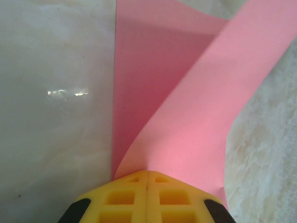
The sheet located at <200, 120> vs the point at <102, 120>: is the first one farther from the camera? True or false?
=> True.
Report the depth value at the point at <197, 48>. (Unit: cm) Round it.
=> 9 centimetres.
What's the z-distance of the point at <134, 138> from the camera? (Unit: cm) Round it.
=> 7 centimetres.
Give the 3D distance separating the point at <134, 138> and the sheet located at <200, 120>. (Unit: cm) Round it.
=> 4 centimetres.
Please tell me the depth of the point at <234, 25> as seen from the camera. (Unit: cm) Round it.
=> 10 centimetres.
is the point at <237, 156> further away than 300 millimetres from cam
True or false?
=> False.
